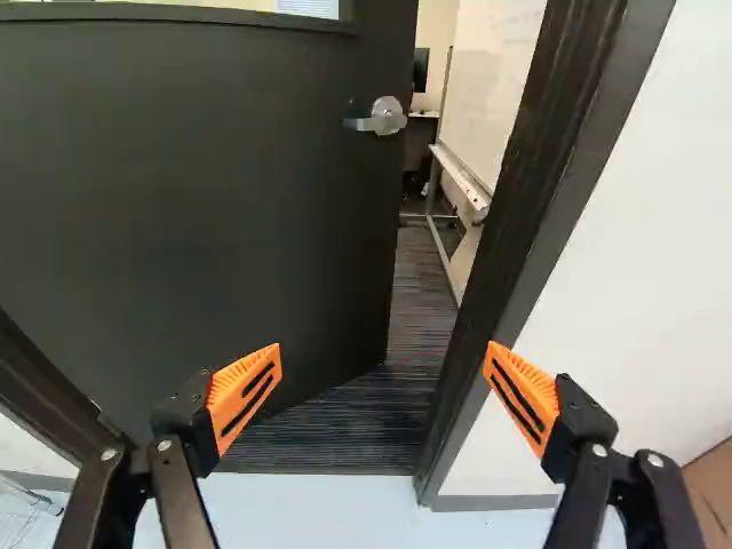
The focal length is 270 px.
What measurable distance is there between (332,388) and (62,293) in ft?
2.872

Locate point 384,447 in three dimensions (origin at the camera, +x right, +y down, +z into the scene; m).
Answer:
(0.032, 0.574, 0.969)

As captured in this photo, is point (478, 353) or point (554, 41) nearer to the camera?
point (554, 41)

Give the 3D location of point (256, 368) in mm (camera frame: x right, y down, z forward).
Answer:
(-63, 44, 144)

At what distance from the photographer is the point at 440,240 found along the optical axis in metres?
2.041

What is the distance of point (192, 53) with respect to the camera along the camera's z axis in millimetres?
435

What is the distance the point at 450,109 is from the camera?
66.56 inches

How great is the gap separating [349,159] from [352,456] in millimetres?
941

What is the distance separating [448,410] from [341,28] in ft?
2.537

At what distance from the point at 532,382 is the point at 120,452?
0.586ft

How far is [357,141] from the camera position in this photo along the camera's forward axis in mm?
645

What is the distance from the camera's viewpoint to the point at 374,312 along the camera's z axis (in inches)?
40.35

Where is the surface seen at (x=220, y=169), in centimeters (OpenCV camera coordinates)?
(-31.2, -23.4, 54.2)

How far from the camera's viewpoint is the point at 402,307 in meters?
1.567

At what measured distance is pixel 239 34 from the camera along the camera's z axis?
1.477 ft

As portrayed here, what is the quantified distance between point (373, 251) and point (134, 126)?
59.4 cm

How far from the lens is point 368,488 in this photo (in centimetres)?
84.7

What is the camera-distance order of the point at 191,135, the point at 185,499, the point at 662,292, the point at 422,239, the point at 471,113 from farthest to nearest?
the point at 422,239, the point at 471,113, the point at 191,135, the point at 662,292, the point at 185,499

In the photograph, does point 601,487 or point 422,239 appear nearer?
point 601,487

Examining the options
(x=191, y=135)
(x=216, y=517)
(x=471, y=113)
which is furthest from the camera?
(x=471, y=113)

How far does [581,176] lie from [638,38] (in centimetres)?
10.4

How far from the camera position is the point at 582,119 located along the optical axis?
0.230 metres

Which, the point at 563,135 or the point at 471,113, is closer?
the point at 563,135
